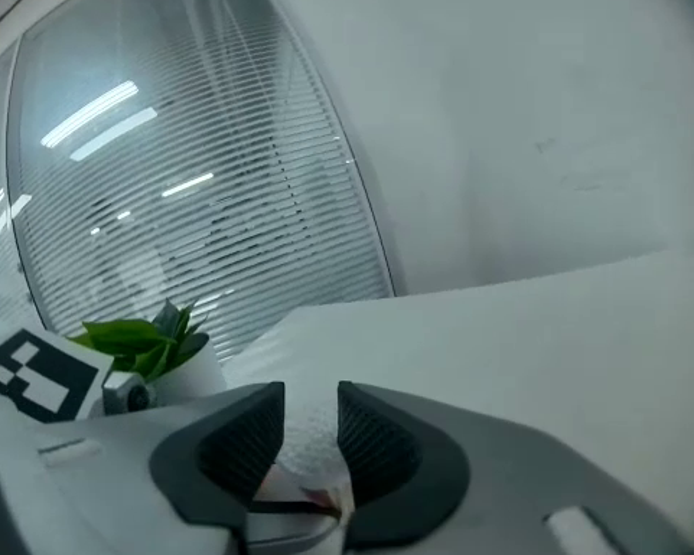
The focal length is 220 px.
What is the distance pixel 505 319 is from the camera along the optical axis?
0.26 meters

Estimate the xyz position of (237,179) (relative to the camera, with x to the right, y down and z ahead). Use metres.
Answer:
(-0.262, -0.243, 0.459)

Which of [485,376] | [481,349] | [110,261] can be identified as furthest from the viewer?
[110,261]

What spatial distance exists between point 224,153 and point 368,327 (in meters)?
0.52

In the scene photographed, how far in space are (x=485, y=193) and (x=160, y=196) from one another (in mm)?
819

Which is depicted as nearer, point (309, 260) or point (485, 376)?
point (485, 376)

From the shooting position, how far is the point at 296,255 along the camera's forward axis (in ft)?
1.76

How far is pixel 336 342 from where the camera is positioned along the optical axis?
1.086 ft

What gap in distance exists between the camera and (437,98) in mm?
447

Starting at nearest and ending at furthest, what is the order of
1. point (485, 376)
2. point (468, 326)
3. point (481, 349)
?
point (485, 376)
point (481, 349)
point (468, 326)

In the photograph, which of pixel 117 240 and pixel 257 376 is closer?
pixel 257 376

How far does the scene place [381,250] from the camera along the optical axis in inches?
24.43

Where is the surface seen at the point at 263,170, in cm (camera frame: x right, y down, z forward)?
(-20.1, -26.8, 47.9)

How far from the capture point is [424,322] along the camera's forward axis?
31.8 cm

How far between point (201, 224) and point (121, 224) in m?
0.22

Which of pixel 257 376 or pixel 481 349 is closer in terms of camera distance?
pixel 481 349

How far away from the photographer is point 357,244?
0.59 metres

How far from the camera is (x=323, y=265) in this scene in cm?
56.5

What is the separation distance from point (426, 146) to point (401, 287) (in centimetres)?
40.2

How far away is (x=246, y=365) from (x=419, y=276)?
526mm

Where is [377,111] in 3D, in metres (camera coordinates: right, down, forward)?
(0.098, -0.452, 0.517)

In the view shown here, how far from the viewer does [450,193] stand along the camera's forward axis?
0.56 metres

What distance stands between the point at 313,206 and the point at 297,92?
33.5cm
